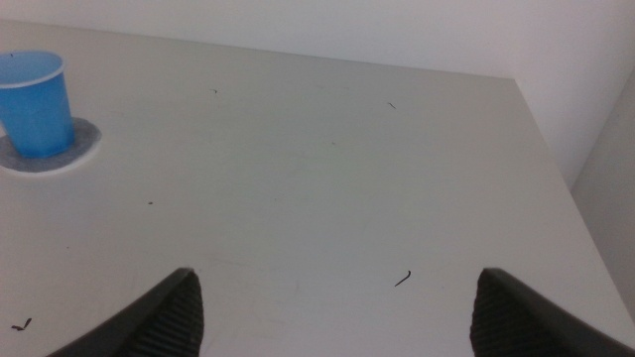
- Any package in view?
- no
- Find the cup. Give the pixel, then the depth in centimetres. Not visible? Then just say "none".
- (36, 104), 37.1 centimetres
